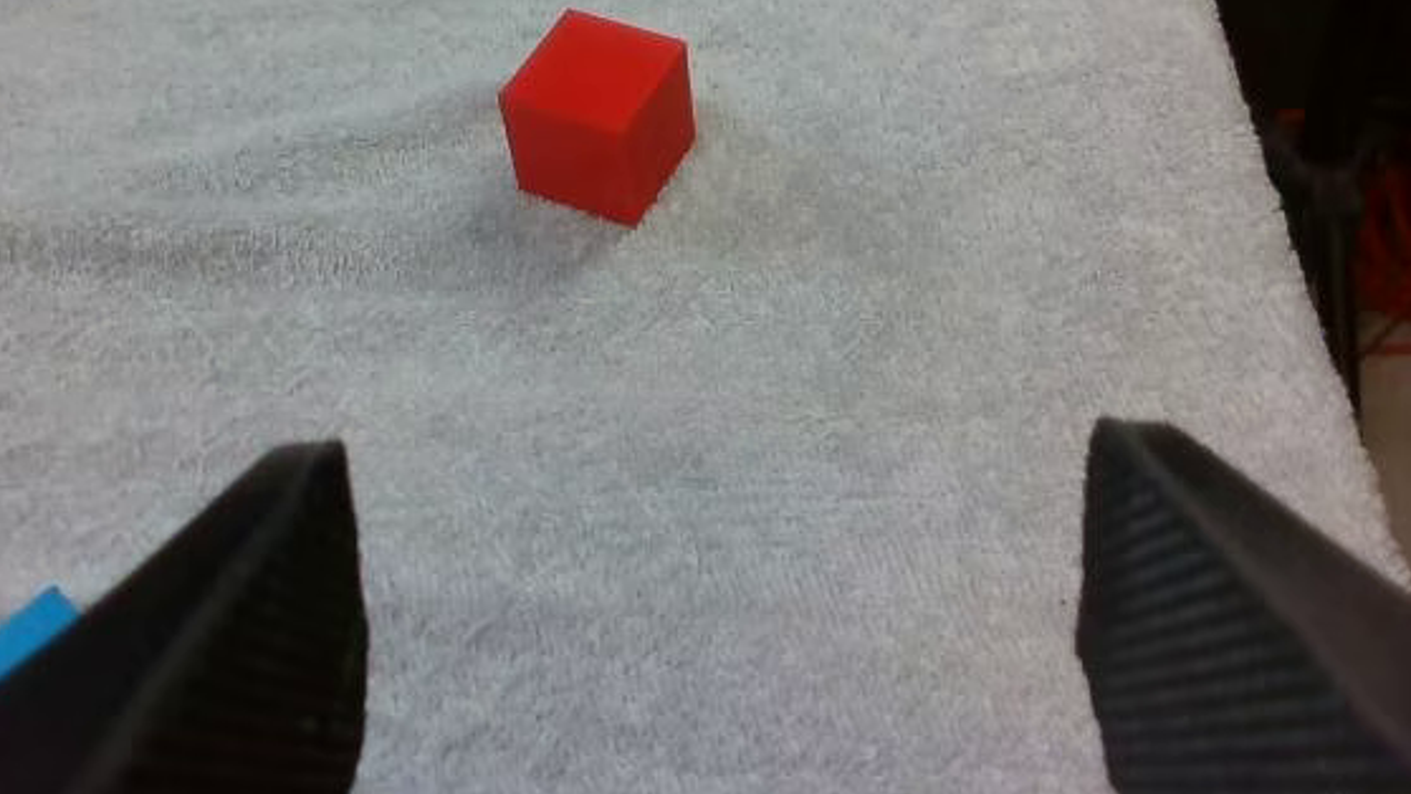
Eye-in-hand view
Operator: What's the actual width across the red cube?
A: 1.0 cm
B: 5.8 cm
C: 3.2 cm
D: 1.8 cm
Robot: B
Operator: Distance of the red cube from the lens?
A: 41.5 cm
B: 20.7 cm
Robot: A
